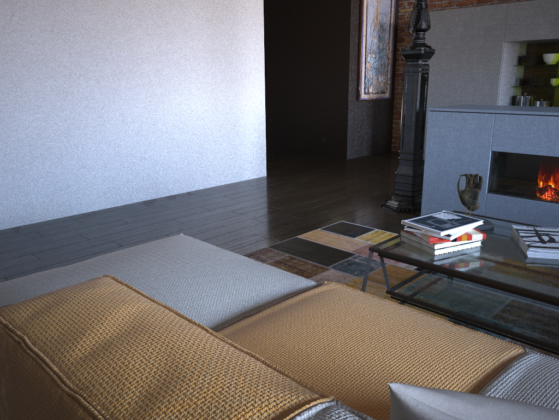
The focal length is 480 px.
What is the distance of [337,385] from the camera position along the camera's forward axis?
1.07 m

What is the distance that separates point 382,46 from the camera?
258 inches

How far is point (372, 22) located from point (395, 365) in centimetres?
596

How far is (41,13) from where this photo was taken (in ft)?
11.6

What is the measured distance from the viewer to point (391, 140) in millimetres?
7238

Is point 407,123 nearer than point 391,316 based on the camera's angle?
No

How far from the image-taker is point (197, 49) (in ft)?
14.9

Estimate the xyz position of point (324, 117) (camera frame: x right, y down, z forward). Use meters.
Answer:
(0.62, -1.31, 6.64)

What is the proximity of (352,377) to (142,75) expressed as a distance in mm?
3712

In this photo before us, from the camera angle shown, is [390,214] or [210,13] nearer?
[390,214]

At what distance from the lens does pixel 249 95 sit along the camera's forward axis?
5086 millimetres

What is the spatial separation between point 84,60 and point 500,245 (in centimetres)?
333

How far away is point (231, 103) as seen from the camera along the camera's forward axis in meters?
4.93

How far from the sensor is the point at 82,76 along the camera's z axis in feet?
12.5

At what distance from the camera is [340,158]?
259 inches

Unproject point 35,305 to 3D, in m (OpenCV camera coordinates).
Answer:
(-0.48, 0.18, 0.95)

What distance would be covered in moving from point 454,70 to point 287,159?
2.34 meters

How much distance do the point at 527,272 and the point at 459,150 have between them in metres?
1.95

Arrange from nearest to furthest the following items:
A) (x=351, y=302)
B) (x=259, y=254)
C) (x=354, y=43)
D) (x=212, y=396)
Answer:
1. (x=212, y=396)
2. (x=351, y=302)
3. (x=259, y=254)
4. (x=354, y=43)

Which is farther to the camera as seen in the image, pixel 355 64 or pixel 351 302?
pixel 355 64

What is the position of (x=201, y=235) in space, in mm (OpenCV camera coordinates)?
(-553, 157, 3419)

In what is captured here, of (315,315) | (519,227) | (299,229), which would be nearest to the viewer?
(315,315)

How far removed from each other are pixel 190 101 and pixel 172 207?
1.09m
